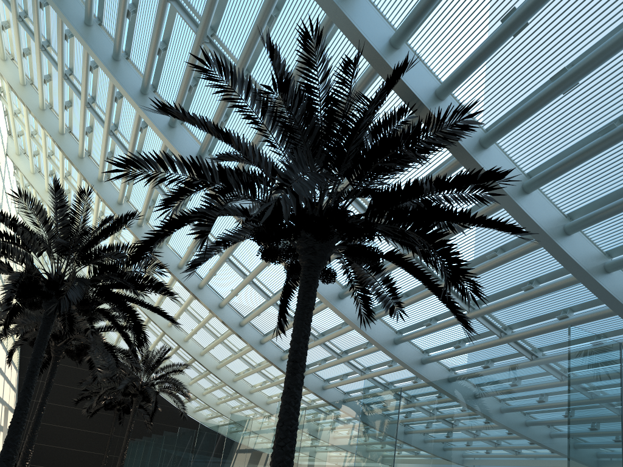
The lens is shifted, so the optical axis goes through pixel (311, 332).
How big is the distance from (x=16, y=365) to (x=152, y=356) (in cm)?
1240

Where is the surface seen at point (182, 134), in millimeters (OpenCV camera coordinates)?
(-3062, -4679, 12562)

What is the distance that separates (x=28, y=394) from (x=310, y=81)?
792cm

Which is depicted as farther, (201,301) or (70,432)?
(70,432)

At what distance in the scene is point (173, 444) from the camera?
61.8 ft

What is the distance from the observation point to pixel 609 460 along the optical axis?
357cm

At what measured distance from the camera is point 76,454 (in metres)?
32.5

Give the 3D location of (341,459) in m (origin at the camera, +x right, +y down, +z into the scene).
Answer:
(0.41, 1.75, 7.30)

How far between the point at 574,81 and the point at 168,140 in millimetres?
8939

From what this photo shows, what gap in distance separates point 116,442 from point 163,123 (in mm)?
25798

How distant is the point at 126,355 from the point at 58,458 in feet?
61.6

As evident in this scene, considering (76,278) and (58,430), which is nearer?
(76,278)

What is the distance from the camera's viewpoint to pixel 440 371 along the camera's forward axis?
46.7ft

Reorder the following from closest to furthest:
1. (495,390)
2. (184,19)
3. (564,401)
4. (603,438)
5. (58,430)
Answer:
(603,438) < (564,401) < (495,390) < (184,19) < (58,430)

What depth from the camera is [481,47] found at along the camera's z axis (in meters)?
6.83

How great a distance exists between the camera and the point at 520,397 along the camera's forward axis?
4.61 meters

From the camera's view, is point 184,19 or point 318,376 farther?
point 318,376

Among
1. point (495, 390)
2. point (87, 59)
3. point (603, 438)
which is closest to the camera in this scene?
point (603, 438)

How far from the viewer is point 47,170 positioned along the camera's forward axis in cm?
2103

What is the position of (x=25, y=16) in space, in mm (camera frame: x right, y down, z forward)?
(-8019, -8861, 14892)

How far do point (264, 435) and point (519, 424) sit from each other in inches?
260

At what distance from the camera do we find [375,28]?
294 inches

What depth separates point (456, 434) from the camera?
17.2ft
